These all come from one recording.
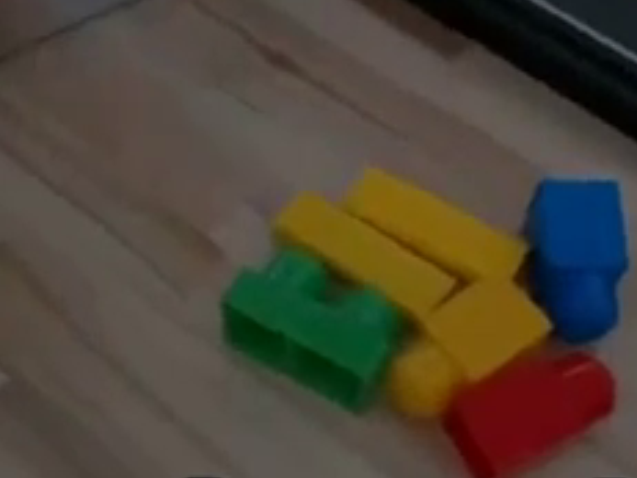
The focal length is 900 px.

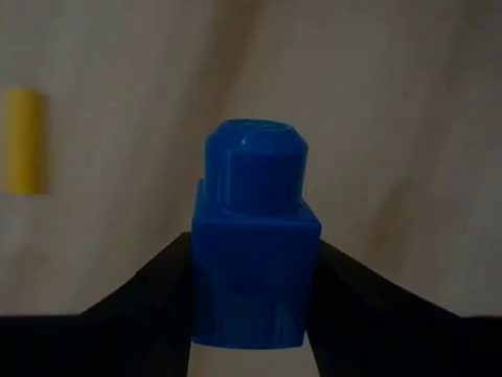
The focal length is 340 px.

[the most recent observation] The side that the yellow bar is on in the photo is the left.
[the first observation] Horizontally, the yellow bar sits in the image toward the right.
